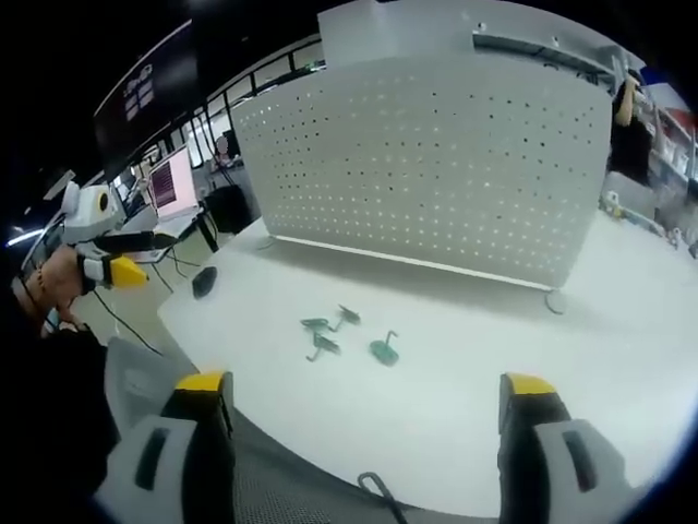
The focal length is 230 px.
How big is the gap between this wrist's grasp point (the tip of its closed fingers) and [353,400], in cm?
17.5

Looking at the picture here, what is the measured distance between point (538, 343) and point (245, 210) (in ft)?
9.348

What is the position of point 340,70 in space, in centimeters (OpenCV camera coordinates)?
(-3.5, -30.1, 25.4)

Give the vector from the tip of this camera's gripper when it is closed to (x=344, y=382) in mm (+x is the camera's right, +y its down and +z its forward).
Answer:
(-38, 97, 152)

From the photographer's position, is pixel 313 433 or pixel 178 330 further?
pixel 178 330

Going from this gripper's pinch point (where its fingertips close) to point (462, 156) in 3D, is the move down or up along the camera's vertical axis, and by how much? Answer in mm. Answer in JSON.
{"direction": "up", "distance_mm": 213}

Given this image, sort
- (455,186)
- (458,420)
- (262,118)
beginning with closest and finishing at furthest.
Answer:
(458,420), (455,186), (262,118)

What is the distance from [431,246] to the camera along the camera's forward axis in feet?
1.323

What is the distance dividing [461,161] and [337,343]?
32.4 centimetres

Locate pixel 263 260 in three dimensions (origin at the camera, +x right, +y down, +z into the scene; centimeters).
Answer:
(-24.8, -1.9, 53.1)

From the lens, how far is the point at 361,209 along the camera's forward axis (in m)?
0.417

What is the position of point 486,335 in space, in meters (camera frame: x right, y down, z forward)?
(0.183, 0.101, 0.299)

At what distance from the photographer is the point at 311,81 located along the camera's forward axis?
0.281m

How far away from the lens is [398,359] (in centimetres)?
29.7

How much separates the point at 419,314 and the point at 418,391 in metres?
0.127

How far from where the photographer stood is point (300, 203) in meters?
0.476

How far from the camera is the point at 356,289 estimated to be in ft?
1.356

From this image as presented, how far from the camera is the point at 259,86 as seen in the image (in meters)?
3.093

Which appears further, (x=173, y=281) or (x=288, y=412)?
(x=173, y=281)

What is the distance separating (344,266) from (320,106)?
1.023ft

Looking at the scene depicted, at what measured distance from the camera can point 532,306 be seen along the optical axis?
0.319 m

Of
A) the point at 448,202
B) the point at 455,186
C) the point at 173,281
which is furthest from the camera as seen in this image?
the point at 173,281

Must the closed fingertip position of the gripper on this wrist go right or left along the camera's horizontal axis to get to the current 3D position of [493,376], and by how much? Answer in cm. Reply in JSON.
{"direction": "right", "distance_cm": 16.2}

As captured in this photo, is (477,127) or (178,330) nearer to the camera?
(477,127)

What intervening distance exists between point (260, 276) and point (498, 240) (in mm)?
484

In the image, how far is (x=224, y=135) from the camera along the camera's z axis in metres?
2.167

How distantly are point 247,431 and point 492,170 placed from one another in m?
0.498
